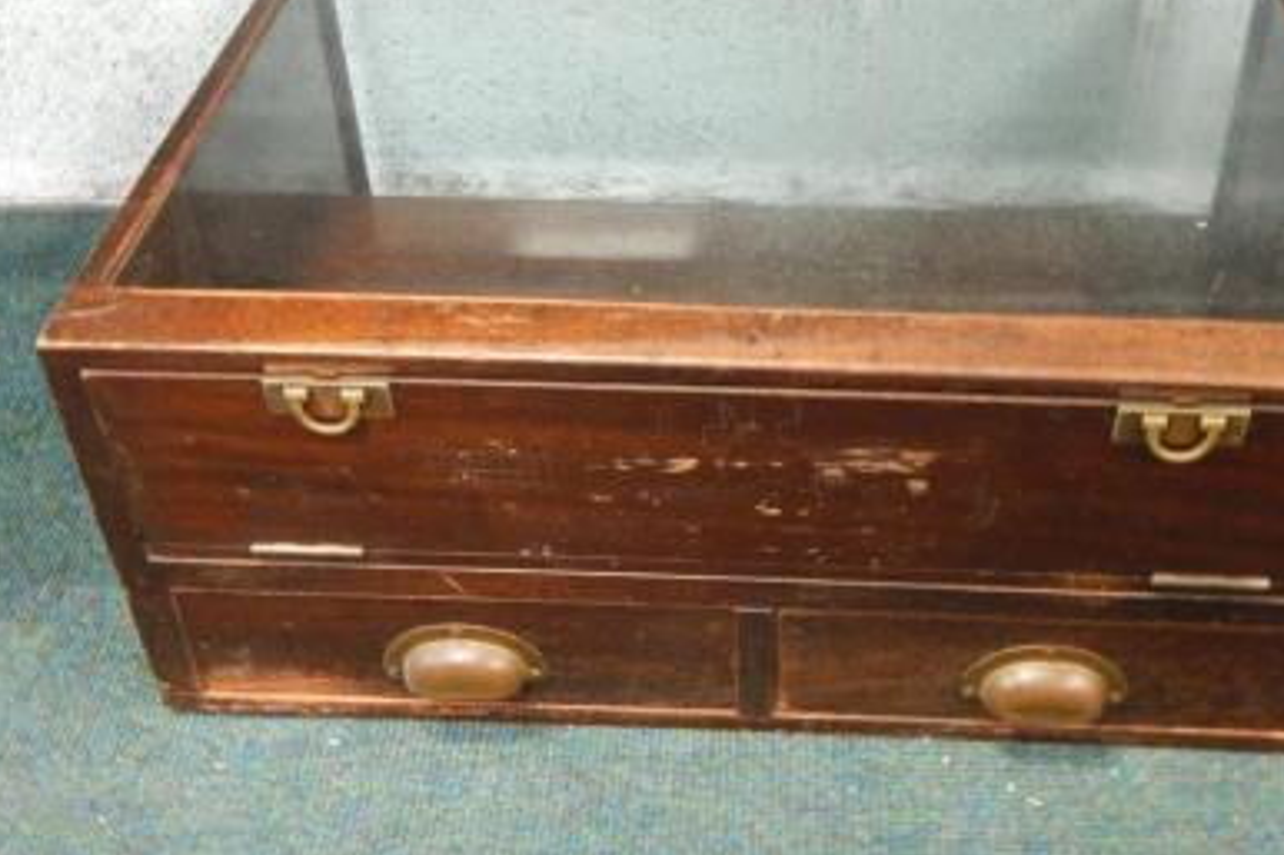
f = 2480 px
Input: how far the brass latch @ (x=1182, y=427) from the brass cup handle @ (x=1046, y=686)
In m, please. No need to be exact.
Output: 0.18 m
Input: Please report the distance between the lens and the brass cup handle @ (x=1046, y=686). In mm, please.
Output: 1260 mm
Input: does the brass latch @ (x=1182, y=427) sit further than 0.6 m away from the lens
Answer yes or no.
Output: yes
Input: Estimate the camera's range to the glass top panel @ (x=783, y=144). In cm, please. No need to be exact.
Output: 137 cm
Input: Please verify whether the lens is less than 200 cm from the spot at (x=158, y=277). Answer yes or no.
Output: yes
